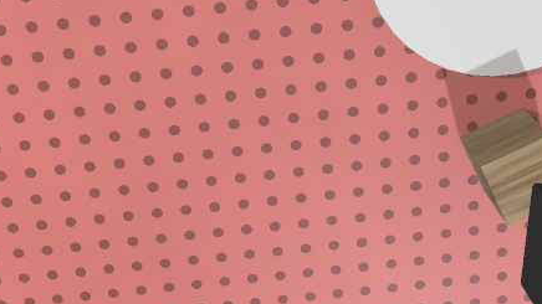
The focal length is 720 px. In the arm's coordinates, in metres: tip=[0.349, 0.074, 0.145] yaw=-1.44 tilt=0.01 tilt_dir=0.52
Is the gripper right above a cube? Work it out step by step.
Cube: pixel (514, 161)
Where the gripper would land: (243, 70)
Error right in the image ~ 0.082 m
Error up in the image ~ -0.023 m
Image right, in the arm's axes = (cos(yaw), sin(yaw)) = (cos(-1.44), sin(-1.44)) = (0.130, -0.991)
Image up, in the arm's axes = (-sin(yaw), cos(yaw)) = (0.991, 0.130)
Move = error right * image right + error up * image up = 0.082 * (0.130, -0.991) + (-0.023) * (0.991, 0.130) = (-0.012, -0.084) m
Target = tip + move = (0.349, 0.074) + (-0.012, -0.084) = (0.337, -0.010) m
Length of the move = sqrt((-0.012)**2 + (-0.084)**2) = 0.085 m
Lined up (within 0.02 m)? 0.085 >= 0.02, so no
